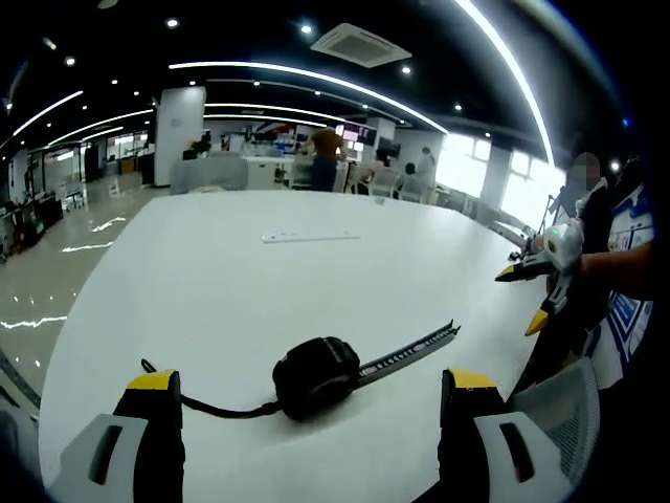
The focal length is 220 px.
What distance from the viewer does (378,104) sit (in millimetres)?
4635

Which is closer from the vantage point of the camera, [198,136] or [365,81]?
[365,81]

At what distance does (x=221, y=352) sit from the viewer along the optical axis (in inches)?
9.99

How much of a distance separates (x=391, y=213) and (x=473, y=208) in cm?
450.2

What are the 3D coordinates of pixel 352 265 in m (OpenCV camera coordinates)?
(0.067, 0.000, 0.506)

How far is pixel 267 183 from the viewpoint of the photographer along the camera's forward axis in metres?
3.468

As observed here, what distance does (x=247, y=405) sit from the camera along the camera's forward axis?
0.660ft

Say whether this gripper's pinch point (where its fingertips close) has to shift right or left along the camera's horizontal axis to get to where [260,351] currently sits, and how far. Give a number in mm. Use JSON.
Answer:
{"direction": "left", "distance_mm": 86}

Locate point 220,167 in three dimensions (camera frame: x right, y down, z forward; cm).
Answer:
(-57.9, -55.7, 107.4)

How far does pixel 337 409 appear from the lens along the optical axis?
0.703ft

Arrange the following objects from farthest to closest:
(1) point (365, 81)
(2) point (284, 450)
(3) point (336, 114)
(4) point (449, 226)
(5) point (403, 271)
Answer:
(3) point (336, 114)
(1) point (365, 81)
(4) point (449, 226)
(5) point (403, 271)
(2) point (284, 450)

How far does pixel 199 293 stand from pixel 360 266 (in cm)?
34.5

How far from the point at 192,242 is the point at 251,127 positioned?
6.419 m

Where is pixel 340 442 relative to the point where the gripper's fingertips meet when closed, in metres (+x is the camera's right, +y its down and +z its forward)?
(0.015, 0.126, 0.062)

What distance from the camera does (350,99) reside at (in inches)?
182.53

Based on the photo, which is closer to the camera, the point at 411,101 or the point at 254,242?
the point at 254,242

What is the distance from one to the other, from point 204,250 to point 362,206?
748 millimetres

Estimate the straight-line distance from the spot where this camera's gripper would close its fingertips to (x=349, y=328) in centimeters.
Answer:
22.3

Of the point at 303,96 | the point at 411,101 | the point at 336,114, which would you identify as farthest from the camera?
the point at 336,114

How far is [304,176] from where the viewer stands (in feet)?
11.710

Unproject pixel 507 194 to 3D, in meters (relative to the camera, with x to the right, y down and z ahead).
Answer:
(3.997, -1.546, 3.389)

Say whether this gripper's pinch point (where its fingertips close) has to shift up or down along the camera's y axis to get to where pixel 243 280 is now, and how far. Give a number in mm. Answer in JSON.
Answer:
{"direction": "up", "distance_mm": 31}

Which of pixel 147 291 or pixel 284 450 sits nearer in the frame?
pixel 284 450

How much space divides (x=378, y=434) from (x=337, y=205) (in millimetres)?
871

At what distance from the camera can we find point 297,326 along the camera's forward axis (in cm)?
32.0

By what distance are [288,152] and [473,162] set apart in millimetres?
4601

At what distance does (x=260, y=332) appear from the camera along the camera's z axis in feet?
0.975
